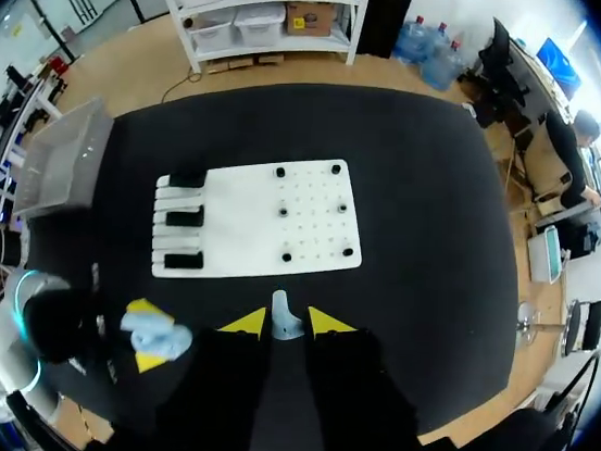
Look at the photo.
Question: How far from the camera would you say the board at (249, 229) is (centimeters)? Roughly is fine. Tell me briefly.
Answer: 30 cm.

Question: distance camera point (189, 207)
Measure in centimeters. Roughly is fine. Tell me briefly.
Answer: About 30 cm.

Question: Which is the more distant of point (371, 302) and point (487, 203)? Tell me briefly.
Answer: It would be point (487, 203).

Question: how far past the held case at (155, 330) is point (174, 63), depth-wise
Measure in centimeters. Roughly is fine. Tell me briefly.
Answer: It's 124 cm farther away.

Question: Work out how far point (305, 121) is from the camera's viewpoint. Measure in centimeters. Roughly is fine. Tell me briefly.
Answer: About 35 cm from the camera.

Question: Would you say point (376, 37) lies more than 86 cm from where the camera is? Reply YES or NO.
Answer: YES

